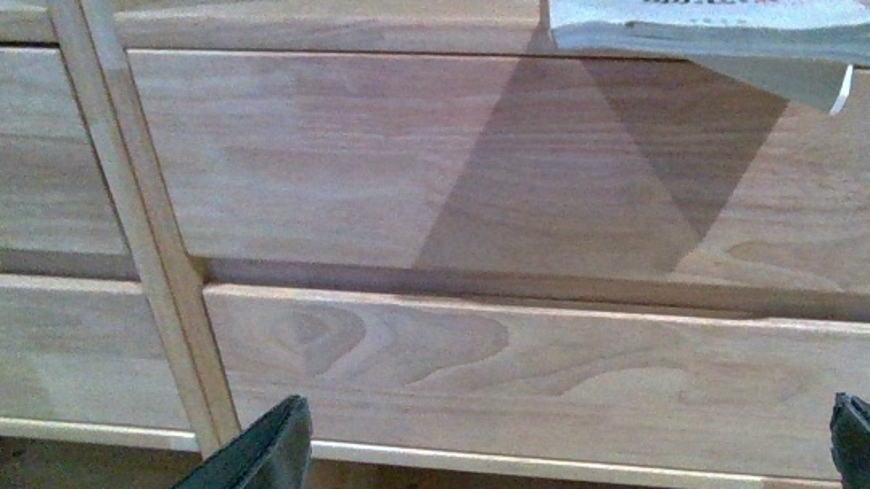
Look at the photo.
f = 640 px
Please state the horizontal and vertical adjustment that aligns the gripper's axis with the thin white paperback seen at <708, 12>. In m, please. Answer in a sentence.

The alignment correction needed for the thin white paperback seen at <708, 12> in the gripper frame is 0.081 metres right and 0.028 metres up.

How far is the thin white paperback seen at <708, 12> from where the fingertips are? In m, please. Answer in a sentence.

Measured from the fingertips, the thin white paperback seen at <708, 12> is 0.257 metres away.

